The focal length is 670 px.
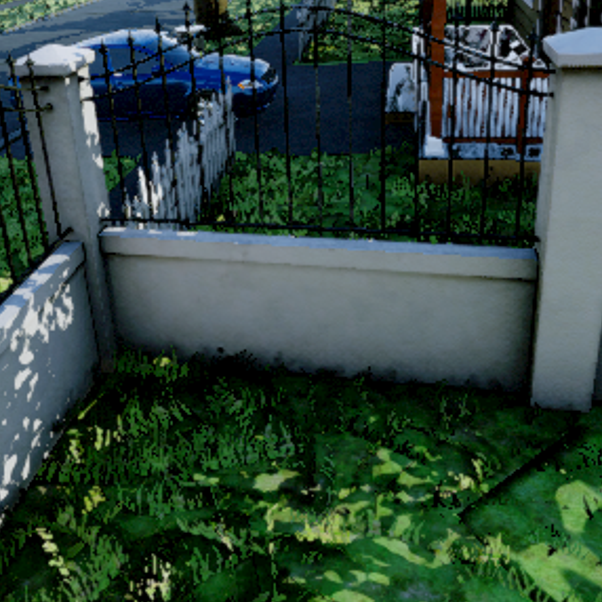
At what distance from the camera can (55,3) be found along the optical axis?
26.3m

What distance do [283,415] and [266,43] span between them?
13.3m

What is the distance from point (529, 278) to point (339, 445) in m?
1.57

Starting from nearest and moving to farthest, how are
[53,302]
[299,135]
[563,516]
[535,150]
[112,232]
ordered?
[563,516] < [53,302] < [112,232] < [535,150] < [299,135]

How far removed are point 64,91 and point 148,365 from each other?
7.12 ft

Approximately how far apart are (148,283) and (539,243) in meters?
2.66

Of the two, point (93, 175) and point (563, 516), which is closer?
point (563, 516)

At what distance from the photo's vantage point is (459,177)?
7.74m

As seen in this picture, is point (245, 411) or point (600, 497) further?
point (245, 411)

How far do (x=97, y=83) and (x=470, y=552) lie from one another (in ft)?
28.8

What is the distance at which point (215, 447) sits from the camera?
4.61 m

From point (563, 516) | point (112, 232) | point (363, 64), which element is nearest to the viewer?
point (563, 516)

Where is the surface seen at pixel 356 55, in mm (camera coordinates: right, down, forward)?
(1186, -5227, 13829)

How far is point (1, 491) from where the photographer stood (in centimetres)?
409

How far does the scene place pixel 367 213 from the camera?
7381 millimetres

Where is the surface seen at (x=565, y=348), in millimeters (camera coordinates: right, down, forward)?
(1591, 229, 4571)

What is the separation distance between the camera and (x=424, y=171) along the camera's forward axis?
25.5 ft

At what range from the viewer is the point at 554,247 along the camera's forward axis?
13.8 ft

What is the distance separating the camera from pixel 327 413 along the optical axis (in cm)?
470

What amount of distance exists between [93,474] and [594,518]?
9.25ft

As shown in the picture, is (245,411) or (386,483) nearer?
(386,483)

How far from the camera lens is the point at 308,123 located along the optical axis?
10234mm

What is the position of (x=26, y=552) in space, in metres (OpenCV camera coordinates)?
(-1.57, 1.37, 4.01)
